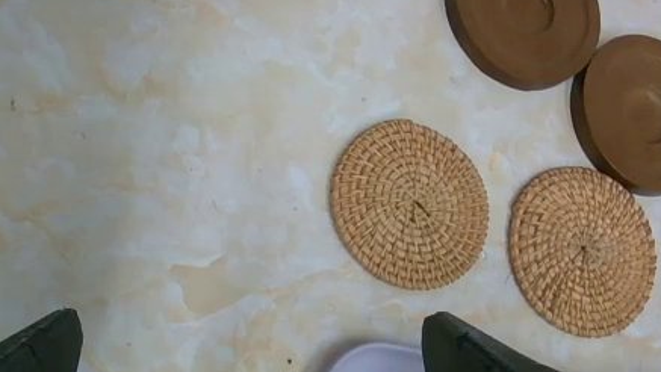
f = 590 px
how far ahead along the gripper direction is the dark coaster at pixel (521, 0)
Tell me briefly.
About 11.4 in, forward only.

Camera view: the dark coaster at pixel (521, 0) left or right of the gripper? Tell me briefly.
My answer: right.

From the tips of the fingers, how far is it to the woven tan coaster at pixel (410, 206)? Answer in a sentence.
It measures 8.4 in.

